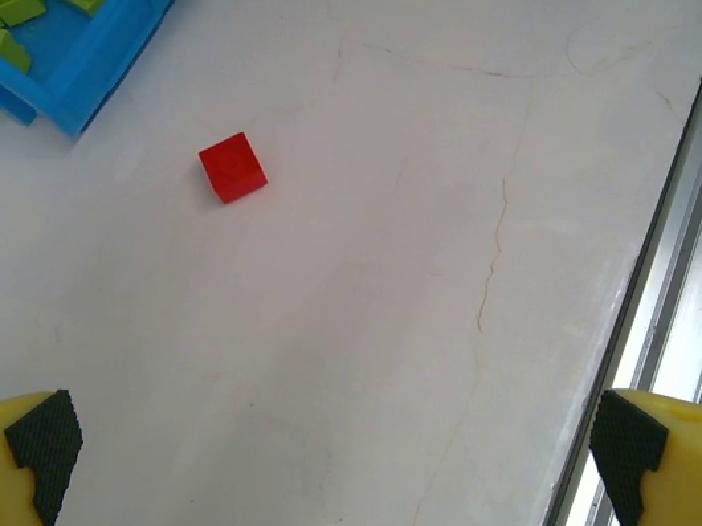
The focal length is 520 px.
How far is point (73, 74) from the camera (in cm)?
32.1
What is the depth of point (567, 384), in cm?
27.5
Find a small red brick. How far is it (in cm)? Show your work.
Position in the image: (232, 167)
Endpoints: (220, 144), (245, 193)
Size in the image = √((245 − 220)² + (193 − 144)²) = 55 px
True size ≈ 3.4 cm
Depth = focal length × true size / size in the image = 520 × 3.4 / 55 = 32.1 cm
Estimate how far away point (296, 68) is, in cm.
36.9
